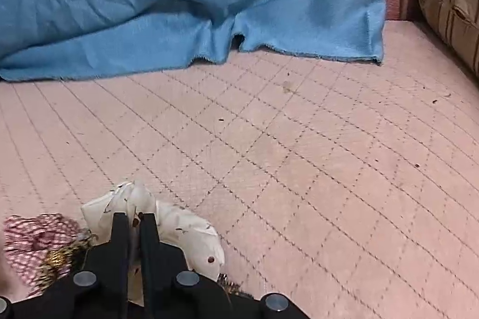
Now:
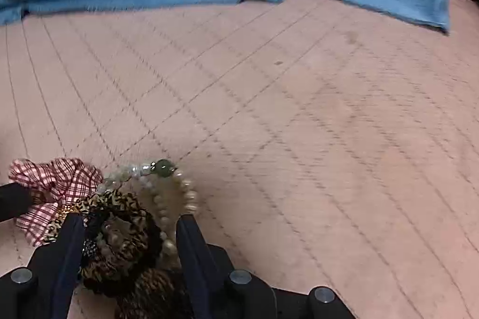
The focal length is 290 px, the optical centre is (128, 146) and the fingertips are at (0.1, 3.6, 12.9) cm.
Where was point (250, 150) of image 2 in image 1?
[199, 196]
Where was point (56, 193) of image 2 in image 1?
[43, 242]
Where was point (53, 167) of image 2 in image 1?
[40, 221]
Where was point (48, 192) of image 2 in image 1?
[36, 242]
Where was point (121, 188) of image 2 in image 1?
[96, 236]
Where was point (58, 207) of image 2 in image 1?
[47, 253]
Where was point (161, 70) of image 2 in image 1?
[123, 135]
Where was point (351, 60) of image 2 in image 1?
[286, 108]
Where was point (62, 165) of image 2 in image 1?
[46, 219]
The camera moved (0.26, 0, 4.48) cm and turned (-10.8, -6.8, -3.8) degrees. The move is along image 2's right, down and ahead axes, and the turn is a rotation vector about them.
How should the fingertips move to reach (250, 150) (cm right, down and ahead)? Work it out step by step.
Same point in image 1: (199, 196)
Lens distortion: too large to triangulate
Depth ≈ 17.9 cm
Right of the camera ≈ 8.1 cm
Down from the camera ≈ 0.3 cm
From the fingertips = (right, down, depth) - fingertips = (8.1, 0.3, 17.9) - (0.1, 3.6, 12.9) = (8.0, -3.3, 5.0) cm
Is that point where the fingertips would close? no
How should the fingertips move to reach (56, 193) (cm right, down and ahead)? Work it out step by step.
Same point in image 1: (43, 242)
Lens distortion: too large to triangulate
Depth ≈ 17.3 cm
Right of the camera ≈ -4.5 cm
Down from the camera ≈ 2.9 cm
From the fingertips = (right, down, depth) - fingertips = (-4.5, 2.9, 17.3) - (0.1, 3.6, 12.9) = (-4.6, -0.7, 4.4) cm
Is that point where the fingertips would close? no
